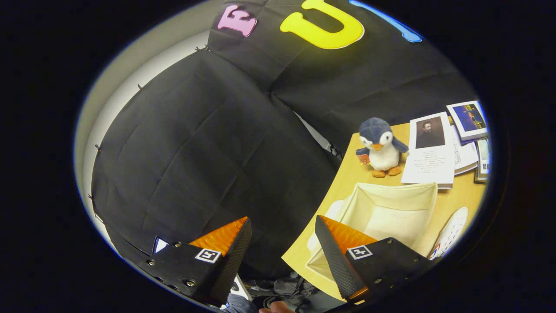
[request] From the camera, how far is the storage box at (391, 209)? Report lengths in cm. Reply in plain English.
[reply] The range from the camera to the storage box at (391, 209) is 28.9 cm.
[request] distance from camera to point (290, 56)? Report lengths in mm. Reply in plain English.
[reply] Point (290, 56) has a depth from the camera of 562 mm.
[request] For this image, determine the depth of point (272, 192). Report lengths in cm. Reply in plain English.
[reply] Point (272, 192) has a depth from the camera of 95.9 cm.
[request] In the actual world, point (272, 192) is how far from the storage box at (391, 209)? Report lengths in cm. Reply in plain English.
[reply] A straight line from point (272, 192) to the storage box at (391, 209) would be 77.2 cm long.
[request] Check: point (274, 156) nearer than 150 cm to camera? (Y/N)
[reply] Y
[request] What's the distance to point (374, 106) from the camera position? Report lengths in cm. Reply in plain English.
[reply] Along the camera's viewing axis, point (374, 106) is 55.2 cm out.
